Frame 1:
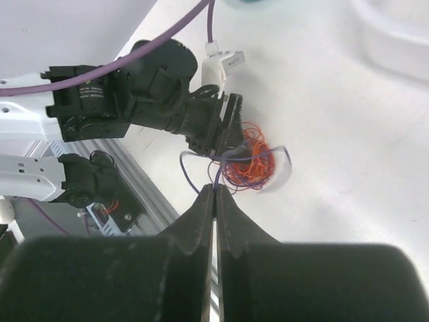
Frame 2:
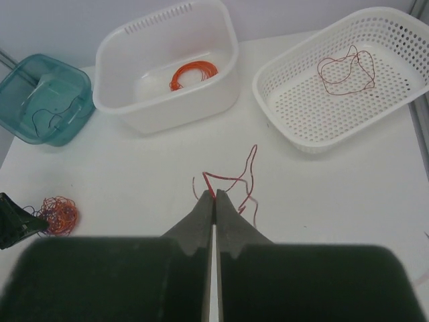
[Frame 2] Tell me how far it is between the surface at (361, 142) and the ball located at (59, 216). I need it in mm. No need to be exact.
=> 715
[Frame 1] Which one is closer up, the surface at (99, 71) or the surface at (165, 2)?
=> surface at (99, 71)
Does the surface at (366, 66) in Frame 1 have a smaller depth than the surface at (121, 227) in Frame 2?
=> yes
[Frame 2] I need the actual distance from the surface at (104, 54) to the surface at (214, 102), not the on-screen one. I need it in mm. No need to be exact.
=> 322
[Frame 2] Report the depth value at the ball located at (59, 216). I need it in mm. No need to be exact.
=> 614
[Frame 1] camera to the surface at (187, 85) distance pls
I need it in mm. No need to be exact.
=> 319
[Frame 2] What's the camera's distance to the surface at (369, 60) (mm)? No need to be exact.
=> 619
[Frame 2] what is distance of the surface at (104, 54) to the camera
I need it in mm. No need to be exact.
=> 664
